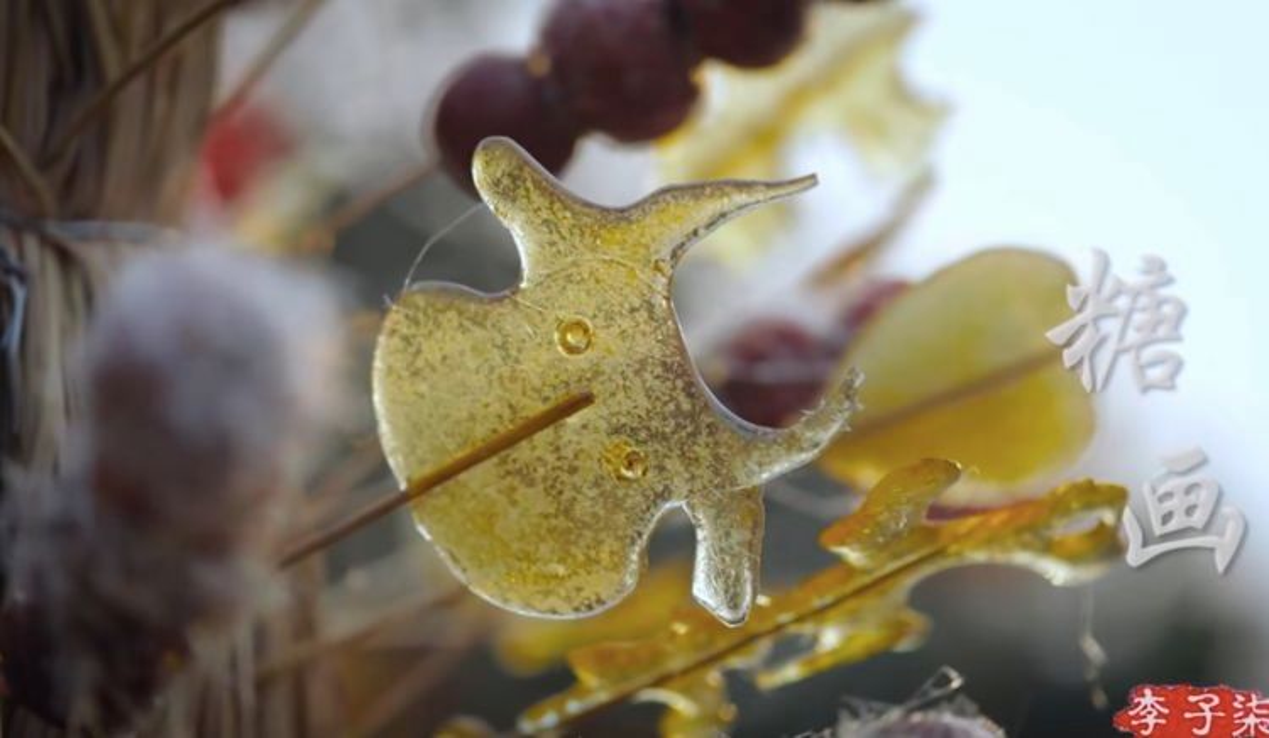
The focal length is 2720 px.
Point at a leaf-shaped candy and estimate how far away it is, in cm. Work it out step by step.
Location: (970, 381)
Edge pixels: (868, 486), (1068, 269)
Span in the image = √((1068 - 868)² + (486 - 269)²) = 295 px
Actual span ≈ 5.7 cm
Distance from the camera = focal length · actual span / span in the image = 2720 · 5.7 / 295 = 52.6 cm
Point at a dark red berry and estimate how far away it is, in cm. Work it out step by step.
Location: (501, 114)
Edge pixels: (435, 112), (571, 119)
Span in the image = √((571 - 435)² + (119 - 112)²) = 136 px
Actual span ≈ 2.8 cm
Distance from the camera = focal length · actual span / span in the image = 2720 · 2.8 / 136 = 56.0 cm
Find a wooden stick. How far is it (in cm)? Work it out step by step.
Location: (442, 474)
Edge pixels: (280, 562), (594, 396)
Span in the image = √((594 - 280)² + (562 - 396)²) = 355 px
Actual span ≈ 6.1 cm
Distance from the camera = focal length · actual span / span in the image = 2720 · 6.1 / 355 = 46.7 cm
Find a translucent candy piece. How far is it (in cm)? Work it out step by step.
Location: (611, 444)
Edge pixels: (506, 139), (625, 593)
Span in the image = √((625 - 506)² + (593 - 139)²) = 469 px
Actual span ≈ 8.0 cm
Distance from the camera = focal length · actual span / span in the image = 2720 · 8.0 / 469 = 46.4 cm
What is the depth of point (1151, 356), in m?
0.50
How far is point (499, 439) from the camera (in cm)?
46.7
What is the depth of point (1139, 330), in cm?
49.6
